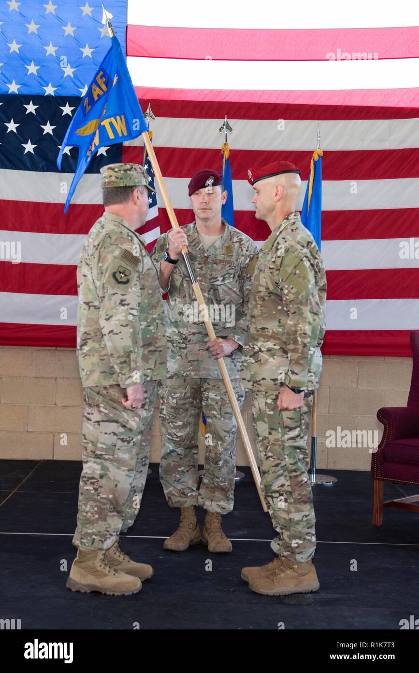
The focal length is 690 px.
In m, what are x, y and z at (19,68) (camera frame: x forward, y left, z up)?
(4.75, 1.32, 1.85)

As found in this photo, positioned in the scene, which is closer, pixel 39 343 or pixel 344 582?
pixel 344 582

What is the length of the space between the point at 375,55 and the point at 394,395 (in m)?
2.44

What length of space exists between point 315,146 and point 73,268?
6.40ft

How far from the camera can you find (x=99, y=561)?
253 cm

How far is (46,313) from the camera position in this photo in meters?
4.94

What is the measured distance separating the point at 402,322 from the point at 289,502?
273 cm

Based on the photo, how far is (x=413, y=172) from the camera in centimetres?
490

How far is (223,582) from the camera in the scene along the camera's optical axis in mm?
2711

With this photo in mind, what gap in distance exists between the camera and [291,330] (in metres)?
2.43

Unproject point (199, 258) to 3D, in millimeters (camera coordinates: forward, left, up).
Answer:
(3170, 47, 361)

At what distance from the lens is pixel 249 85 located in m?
4.95

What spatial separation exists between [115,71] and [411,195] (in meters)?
2.52

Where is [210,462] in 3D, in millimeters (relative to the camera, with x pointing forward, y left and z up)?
(3115, -7, -572)

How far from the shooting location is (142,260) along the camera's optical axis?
254 cm

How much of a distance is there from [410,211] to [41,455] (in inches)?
128

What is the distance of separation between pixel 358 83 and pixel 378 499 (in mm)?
2953

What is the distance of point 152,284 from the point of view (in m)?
2.62

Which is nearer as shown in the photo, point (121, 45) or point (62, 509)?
point (62, 509)

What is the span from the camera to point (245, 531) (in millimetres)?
3455
